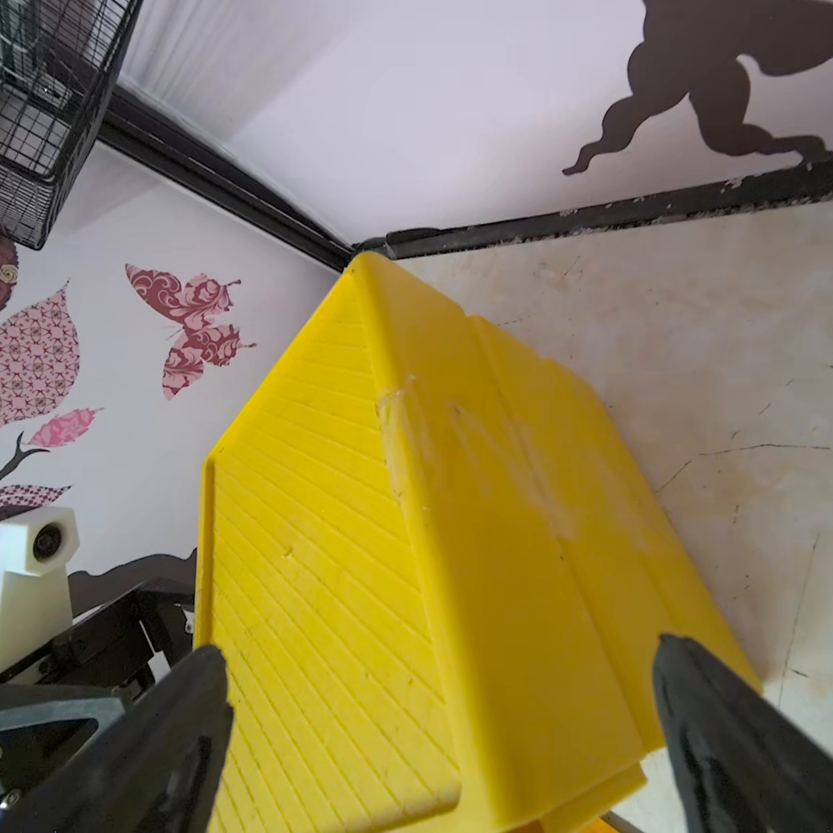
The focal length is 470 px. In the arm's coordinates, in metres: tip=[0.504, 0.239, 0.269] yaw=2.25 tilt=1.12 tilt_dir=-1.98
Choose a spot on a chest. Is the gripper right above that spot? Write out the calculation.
Chest: pixel (442, 541)
Going straight down, the gripper lands at: (763, 659)
Gap right in the image ≈ -0.024 m
Gap up in the image ≈ 0.029 m
Image right, in the arm's axes = (cos(yaw), sin(yaw)) = (cos(2.25), sin(2.25)) = (-0.628, 0.778)
Image up, in the arm's axes = (-sin(yaw), cos(yaw)) = (-0.778, -0.628)
Move = gap right × image right + gap up × image up = -0.024 × (-0.628, 0.778) + 0.029 × (-0.778, -0.628) = (-0.007, -0.037) m
Goal = tip + move = (0.504, 0.239) + (-0.007, -0.037) = (0.497, 0.202) m
Distance to move = √((-0.007)² + (-0.037)²) = 0.038 m
Lined up (within 0.02 m)? 0.038 ≥ 0.02, so no
